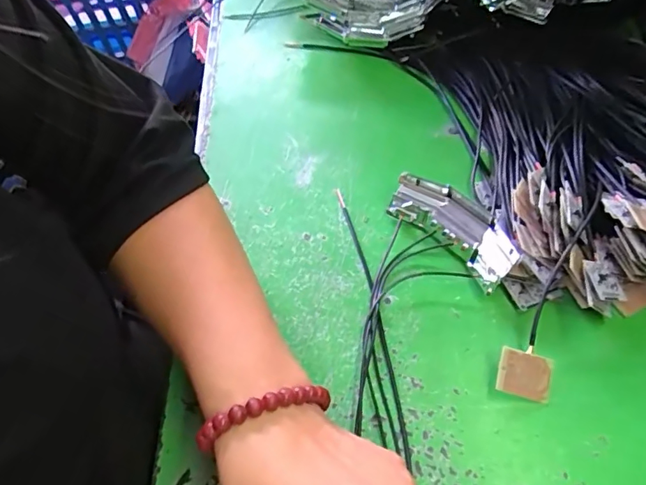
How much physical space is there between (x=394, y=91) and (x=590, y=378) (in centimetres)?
29.3

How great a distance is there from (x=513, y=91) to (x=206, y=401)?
0.337 meters

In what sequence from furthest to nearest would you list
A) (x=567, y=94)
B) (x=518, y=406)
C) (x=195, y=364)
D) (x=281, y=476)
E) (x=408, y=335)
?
(x=567, y=94)
(x=408, y=335)
(x=518, y=406)
(x=195, y=364)
(x=281, y=476)

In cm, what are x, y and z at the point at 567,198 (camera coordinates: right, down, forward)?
(15.3, -2.8, 30.7)

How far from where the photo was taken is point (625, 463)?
0.263 metres

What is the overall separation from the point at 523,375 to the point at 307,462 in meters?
0.145

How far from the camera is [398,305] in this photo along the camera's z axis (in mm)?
322

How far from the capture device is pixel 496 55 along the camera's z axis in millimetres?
434

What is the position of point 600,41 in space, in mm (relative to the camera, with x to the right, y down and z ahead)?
(222, -161, 394)

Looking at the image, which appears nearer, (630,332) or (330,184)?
(630,332)

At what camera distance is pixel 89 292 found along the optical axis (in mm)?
238

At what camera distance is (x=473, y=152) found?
0.392m

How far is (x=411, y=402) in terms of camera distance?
28.7cm

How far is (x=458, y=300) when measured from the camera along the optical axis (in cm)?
32.0

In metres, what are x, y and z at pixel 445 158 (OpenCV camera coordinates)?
(0.098, -0.067, 0.393)

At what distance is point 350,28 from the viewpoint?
47.1 centimetres

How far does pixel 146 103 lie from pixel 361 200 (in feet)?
0.538

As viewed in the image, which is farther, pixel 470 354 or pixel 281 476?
pixel 470 354

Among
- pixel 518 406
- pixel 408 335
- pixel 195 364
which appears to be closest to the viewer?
pixel 195 364

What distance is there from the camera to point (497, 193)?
1.186 ft

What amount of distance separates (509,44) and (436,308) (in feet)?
0.860

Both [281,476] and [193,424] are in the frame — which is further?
[193,424]

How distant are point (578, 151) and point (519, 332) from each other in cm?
13.8
